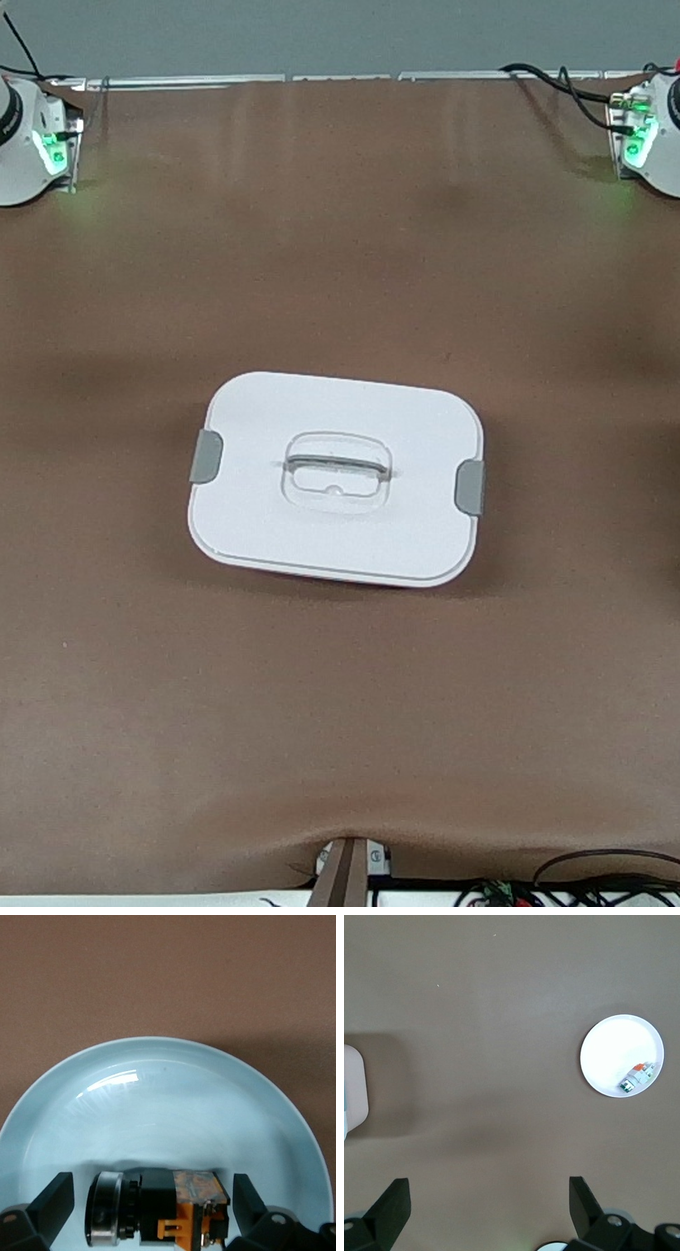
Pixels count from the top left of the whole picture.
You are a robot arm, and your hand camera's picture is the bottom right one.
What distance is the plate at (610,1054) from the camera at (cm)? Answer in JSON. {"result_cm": 61.4}
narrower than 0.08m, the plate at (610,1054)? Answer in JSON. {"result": false}
